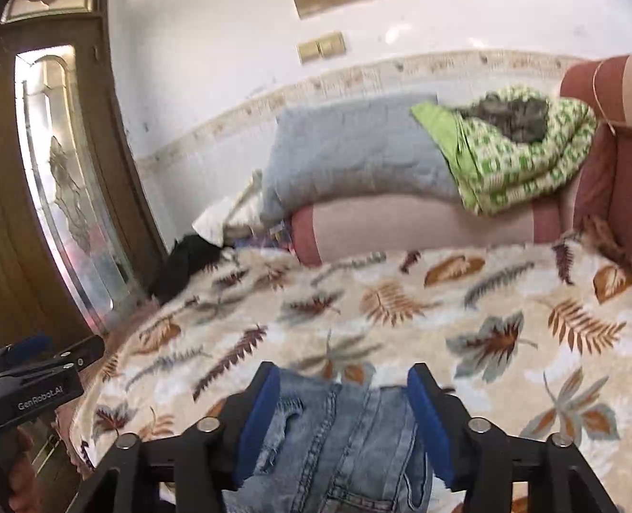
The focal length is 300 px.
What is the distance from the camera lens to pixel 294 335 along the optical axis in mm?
557

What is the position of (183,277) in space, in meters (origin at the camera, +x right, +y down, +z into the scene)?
(-0.458, 0.061, 0.943)

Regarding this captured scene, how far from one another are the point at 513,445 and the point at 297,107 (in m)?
1.11

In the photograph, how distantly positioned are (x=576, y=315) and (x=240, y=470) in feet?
1.83

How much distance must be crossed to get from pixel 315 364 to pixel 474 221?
0.54 metres

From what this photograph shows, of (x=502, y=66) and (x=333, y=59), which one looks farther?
(x=333, y=59)

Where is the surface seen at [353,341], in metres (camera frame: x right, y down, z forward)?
(0.065, 0.149, 0.498)

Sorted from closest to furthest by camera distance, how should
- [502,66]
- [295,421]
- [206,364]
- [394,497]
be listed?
[394,497] → [295,421] → [206,364] → [502,66]

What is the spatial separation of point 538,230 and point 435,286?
36.8 centimetres

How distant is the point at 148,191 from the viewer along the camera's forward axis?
1336 mm

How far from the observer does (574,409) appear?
8.56 inches

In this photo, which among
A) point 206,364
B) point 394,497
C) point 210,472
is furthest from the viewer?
point 206,364

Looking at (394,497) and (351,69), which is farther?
(351,69)

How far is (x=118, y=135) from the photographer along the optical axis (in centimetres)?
115.5

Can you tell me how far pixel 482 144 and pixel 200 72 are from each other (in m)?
1.17

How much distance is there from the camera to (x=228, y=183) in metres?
1.24

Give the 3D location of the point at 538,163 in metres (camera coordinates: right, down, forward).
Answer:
(0.504, -0.237, 0.514)

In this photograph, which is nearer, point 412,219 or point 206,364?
point 206,364

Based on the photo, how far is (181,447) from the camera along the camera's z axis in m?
0.06

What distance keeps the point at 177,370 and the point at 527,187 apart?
89.1cm

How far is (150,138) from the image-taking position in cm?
127.7

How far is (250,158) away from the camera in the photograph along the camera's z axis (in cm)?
116.0

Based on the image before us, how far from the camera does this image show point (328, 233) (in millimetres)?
852
